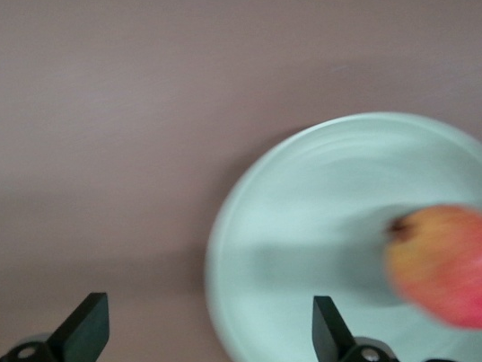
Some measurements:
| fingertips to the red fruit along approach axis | 1.4 inches |
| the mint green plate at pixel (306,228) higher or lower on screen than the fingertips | Higher |
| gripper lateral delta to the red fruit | Right by 5.4 inches |
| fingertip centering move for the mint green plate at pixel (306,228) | Right by 2.6 inches; up by 0.3 inches |
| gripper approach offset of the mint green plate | 4.0 inches |
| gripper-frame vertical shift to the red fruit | Up by 0.1 inches |
